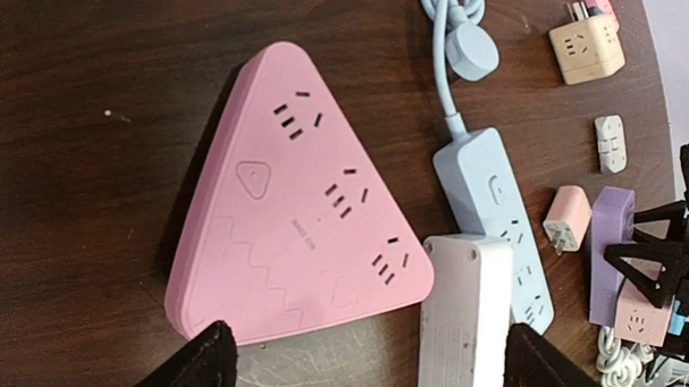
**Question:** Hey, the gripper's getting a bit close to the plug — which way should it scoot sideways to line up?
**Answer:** Right

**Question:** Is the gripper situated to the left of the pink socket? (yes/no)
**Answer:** Yes

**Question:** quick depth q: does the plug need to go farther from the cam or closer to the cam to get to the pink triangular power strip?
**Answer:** Closer

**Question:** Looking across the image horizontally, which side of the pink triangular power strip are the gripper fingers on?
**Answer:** Right

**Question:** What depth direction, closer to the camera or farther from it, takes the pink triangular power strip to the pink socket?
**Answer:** Farther

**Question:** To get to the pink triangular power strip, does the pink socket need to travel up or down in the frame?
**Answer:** Up

